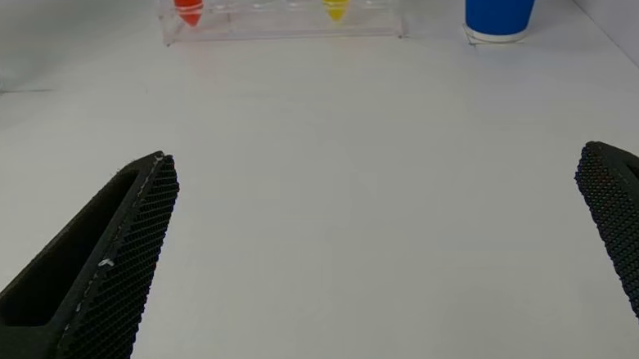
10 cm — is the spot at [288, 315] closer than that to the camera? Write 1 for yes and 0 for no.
0

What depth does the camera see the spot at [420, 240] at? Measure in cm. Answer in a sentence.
The distance between the lens and the spot at [420, 240] is 29.8 cm.

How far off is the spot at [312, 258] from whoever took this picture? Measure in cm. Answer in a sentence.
The spot at [312, 258] lies at roughly 29.3 cm from the camera.

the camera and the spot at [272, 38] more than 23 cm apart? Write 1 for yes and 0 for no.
1

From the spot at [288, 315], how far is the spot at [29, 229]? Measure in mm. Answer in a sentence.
The distance separating the spot at [288, 315] and the spot at [29, 229] is roughly 175 mm.

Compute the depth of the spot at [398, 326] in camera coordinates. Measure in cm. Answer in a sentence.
The spot at [398, 326] sits 25.3 cm from the camera.

